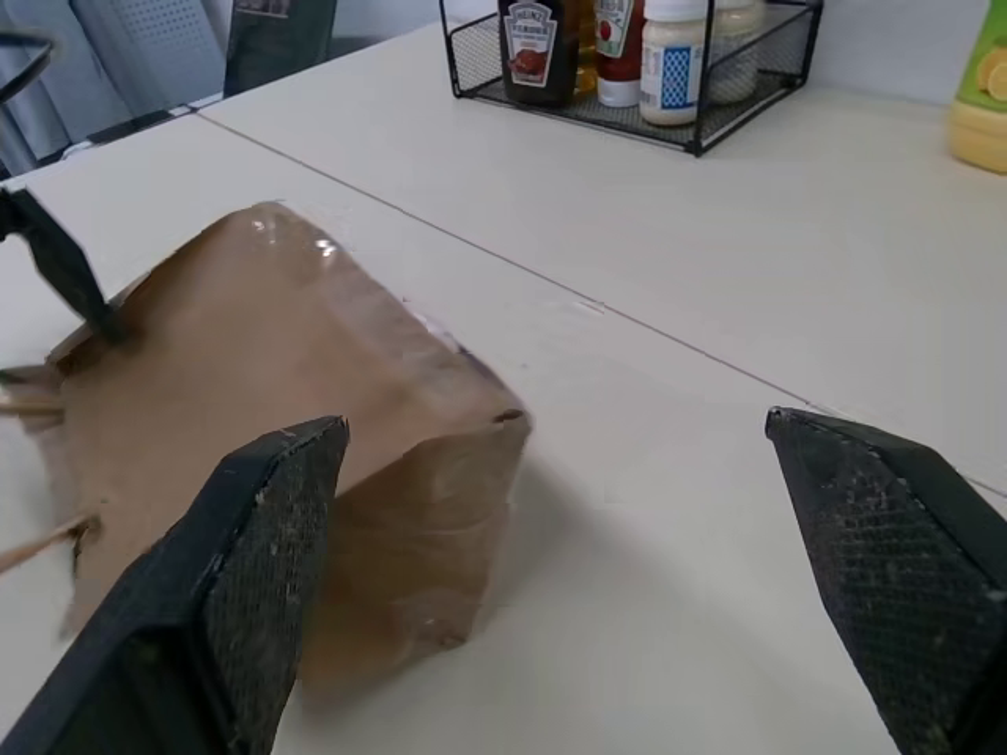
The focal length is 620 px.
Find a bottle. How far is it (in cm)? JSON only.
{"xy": [540, 30], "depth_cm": 58.2}
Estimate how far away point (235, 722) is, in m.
0.062
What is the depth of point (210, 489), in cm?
7.1
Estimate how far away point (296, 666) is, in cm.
7.8
